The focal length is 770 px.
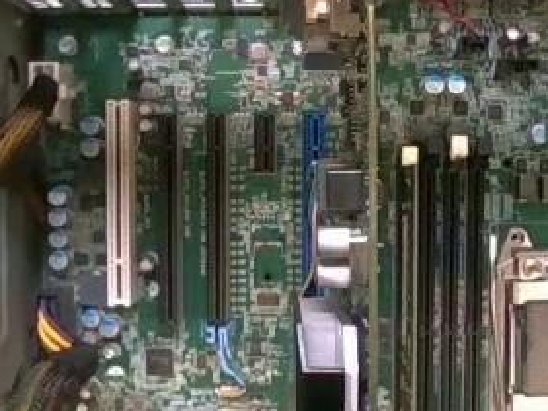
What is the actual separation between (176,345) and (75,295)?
0.048 metres

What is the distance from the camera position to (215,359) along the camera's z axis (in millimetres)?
334

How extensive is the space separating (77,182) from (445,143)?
15.6 centimetres

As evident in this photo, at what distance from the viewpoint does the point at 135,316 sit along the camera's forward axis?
0.332m

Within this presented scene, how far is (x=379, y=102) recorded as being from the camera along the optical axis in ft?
1.071

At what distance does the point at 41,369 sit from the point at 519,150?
8.28 inches

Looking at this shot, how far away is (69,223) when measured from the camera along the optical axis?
0.326 metres

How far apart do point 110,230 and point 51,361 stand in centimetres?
7.3

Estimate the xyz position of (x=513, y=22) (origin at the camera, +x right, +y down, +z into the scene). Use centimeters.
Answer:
(10.0, -7.7, 32.2)

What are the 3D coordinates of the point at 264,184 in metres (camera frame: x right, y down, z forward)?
(-0.004, -0.009, 0.329)

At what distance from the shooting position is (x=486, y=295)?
0.330 meters

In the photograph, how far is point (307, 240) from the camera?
0.329m

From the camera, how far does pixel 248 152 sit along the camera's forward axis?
0.328 m

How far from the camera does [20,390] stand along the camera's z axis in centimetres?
25.7

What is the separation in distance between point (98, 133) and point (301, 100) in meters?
0.087

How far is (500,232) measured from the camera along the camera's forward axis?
329 millimetres

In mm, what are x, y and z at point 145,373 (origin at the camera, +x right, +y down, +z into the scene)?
(-56, 73, 334)

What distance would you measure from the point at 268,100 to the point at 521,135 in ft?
0.356
